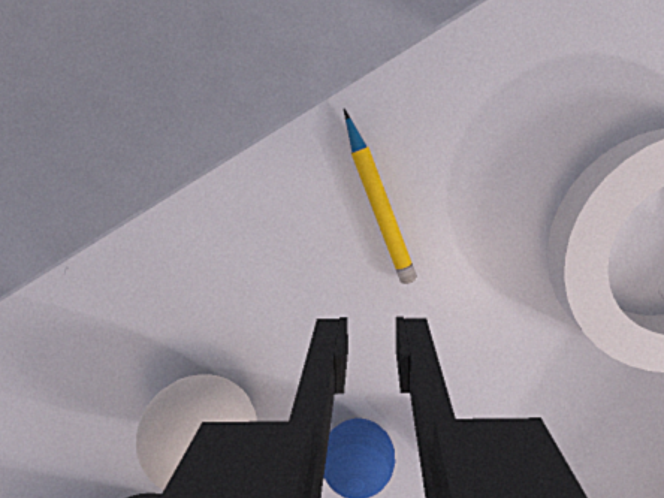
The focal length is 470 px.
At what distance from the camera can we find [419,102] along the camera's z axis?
0.22 meters

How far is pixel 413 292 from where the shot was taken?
242 millimetres

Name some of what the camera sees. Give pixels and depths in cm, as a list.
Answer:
- pen (380, 204): 22.3 cm
- ball (359, 459): 23.1 cm

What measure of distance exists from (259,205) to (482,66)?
12.4cm

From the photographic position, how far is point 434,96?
8.49 inches

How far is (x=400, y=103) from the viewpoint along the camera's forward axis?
21.8 cm

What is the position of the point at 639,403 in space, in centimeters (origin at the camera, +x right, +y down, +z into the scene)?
(17.1, 8.5, 24.6)

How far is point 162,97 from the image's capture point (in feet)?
3.68

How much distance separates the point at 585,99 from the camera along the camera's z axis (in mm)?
208

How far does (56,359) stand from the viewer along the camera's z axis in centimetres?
27.5

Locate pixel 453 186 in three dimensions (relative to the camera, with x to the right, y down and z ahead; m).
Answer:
(0.060, -0.031, 0.226)

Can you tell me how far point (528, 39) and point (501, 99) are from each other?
0.03m

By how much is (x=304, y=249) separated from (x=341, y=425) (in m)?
0.10

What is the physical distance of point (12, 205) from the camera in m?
1.23
